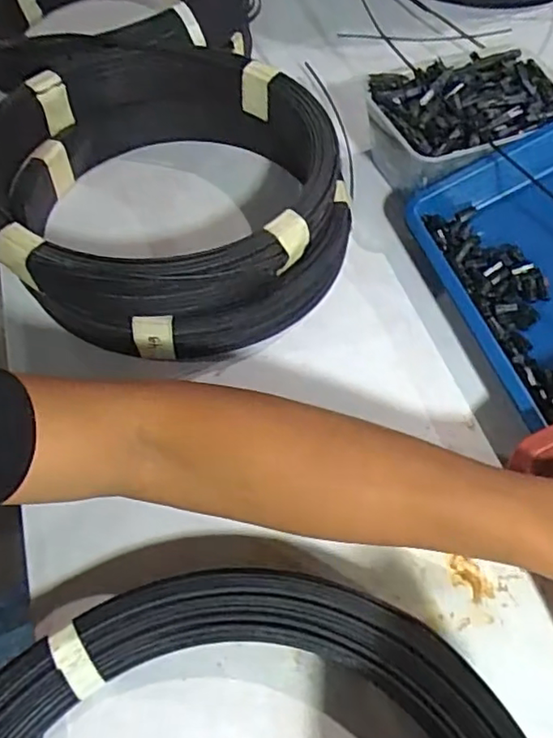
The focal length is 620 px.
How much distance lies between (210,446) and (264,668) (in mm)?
131

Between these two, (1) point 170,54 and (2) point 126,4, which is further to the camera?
(2) point 126,4

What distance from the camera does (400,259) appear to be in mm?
506

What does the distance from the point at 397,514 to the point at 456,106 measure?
355 millimetres

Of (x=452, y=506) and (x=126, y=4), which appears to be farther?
(x=126, y=4)

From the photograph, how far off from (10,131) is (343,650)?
45.0cm

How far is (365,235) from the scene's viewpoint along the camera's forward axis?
20.88 inches

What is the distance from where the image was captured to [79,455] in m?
0.30

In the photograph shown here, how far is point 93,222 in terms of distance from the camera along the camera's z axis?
0.54 m

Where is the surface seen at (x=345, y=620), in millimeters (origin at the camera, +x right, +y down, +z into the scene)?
(36, 128, 325)

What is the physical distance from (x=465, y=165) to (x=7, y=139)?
36.7cm

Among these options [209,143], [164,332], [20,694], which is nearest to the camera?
[20,694]

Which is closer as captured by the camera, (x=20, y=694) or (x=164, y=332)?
(x=20, y=694)

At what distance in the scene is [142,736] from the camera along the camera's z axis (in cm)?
32.6

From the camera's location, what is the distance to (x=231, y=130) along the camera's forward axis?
559 mm

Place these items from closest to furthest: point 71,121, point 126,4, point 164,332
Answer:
point 164,332 → point 71,121 → point 126,4

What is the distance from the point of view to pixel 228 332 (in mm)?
438

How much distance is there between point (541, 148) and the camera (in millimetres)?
481

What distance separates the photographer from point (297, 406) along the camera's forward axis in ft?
1.06

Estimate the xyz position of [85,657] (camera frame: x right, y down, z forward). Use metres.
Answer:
(-0.092, 0.140, 0.314)

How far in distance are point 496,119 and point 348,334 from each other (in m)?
0.22

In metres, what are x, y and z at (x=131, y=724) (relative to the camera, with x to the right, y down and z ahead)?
(-0.073, 0.180, 0.329)

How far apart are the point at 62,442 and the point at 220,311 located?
15.5 centimetres
